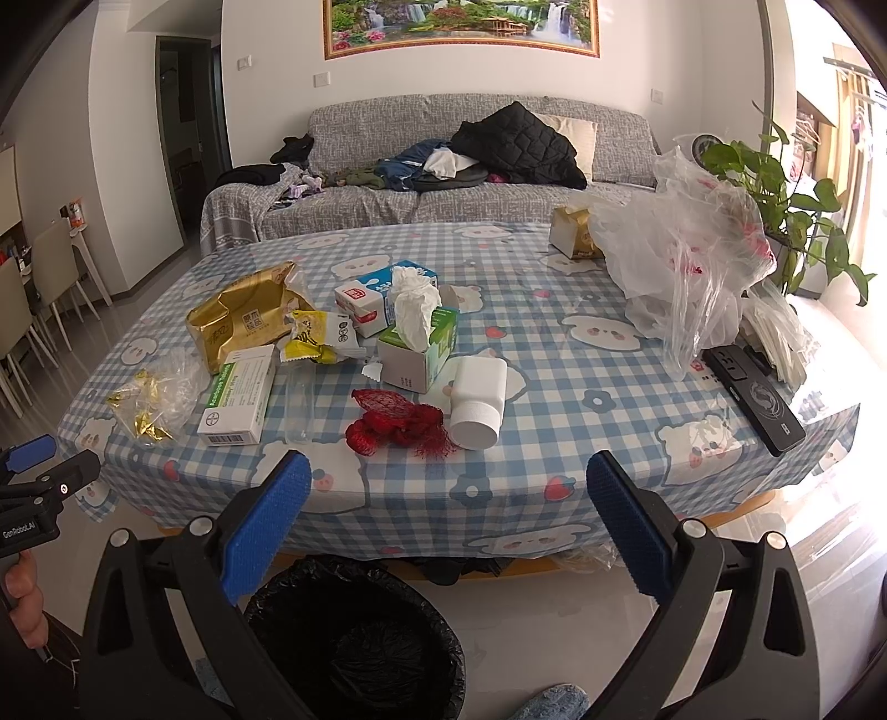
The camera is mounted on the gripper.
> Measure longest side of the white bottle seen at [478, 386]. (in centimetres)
approximately 7.4 centimetres
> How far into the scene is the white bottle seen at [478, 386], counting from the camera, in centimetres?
approximately 25.4 centimetres
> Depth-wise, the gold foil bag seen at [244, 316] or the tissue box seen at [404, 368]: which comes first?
the tissue box
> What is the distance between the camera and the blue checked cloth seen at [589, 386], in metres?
approximately 0.307 metres
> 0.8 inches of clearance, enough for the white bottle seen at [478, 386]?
no
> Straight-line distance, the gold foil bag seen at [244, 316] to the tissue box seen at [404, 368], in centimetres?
approximately 22.5 centimetres
